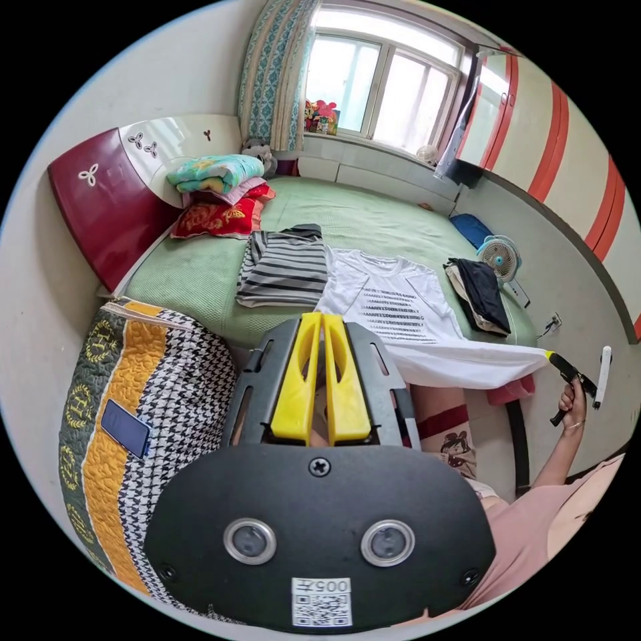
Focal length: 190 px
Question: The spot at pixel (187, 238) is less than 30 cm from camera, true?
[A] Yes
[B] No
Answer: [B] No

Question: When you look at this photo, can you tell me which of the two, the spot at pixel (276, 430) or the spot at pixel (244, 328), is positioned farther away from the camera that took it?
[A] the spot at pixel (276, 430)
[B] the spot at pixel (244, 328)
Answer: [B] the spot at pixel (244, 328)

Question: How far is the spot at pixel (286, 270) from the spot at pixel (449, 442)?
[A] 140 cm
[B] 70 cm
Answer: [B] 70 cm

Question: How far is the spot at pixel (205, 278) from where the picture was taken?
[A] 55 cm
[B] 104 cm
Answer: [A] 55 cm

Question: What's the distance between the spot at pixel (276, 430) and the spot at pixel (244, 328)?
[A] 50 cm
[B] 31 cm
[C] 20 cm
Answer: [A] 50 cm

Question: distance from camera to the spot at pixel (286, 270)?
[A] 29 cm
[B] 57 cm
Answer: [B] 57 cm

Question: So is the spot at pixel (369, 318) further from the camera than 100 cm, would you say?
[A] Yes
[B] No
Answer: [B] No

